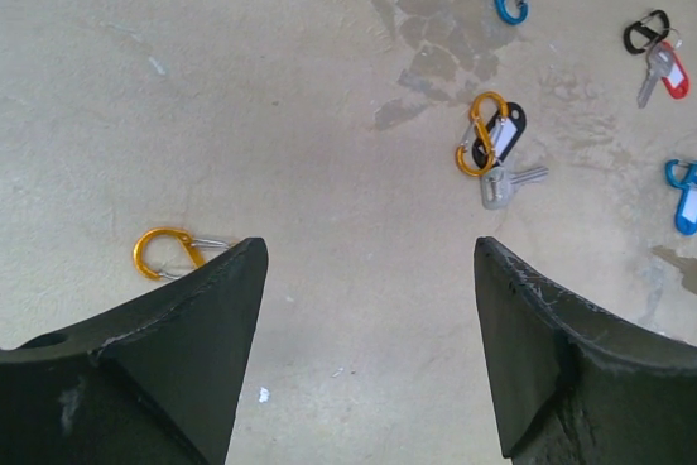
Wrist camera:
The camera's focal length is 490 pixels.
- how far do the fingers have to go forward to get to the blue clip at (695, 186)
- Approx. 157 mm.
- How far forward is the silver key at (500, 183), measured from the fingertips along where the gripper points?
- Approx. 107 mm.
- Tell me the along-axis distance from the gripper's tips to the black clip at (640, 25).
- Approx. 230 mm.
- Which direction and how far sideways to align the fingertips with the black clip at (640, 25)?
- Right by 187 mm.
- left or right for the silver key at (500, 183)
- Right.
